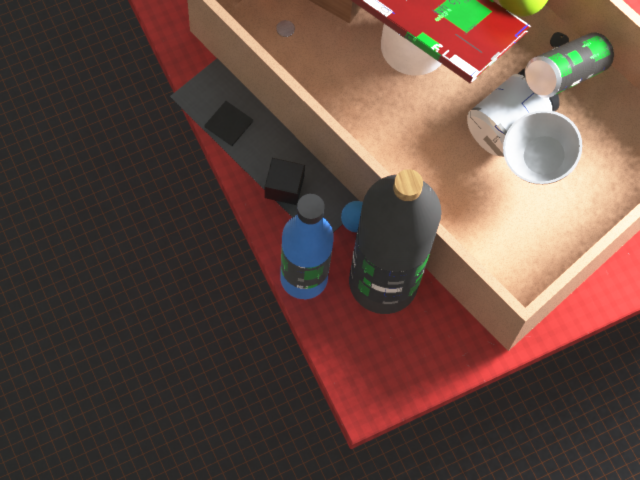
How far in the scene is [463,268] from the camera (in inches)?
66.49

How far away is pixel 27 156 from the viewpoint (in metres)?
2.553

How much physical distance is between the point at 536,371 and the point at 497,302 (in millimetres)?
805

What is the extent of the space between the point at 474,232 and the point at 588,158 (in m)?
0.187

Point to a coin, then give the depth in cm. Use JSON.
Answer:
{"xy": [285, 28], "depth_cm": 190.2}

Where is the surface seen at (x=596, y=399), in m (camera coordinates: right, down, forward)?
(0.474, 0.274, 2.435)

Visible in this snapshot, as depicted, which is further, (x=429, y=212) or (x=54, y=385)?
(x=54, y=385)

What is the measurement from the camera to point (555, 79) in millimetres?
1748

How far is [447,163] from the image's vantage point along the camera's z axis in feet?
6.045

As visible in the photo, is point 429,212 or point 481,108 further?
point 481,108

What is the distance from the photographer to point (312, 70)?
6.178 ft

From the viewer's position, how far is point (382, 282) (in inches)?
65.45

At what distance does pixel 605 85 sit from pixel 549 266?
27.4 cm

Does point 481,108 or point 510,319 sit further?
point 481,108

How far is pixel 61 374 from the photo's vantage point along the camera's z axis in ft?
7.909

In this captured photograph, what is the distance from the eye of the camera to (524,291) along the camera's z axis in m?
1.783

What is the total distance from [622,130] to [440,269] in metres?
0.330

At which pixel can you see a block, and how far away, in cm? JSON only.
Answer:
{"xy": [284, 181], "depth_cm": 178.1}

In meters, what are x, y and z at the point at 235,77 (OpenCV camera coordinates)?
(-0.112, -0.215, 1.876)
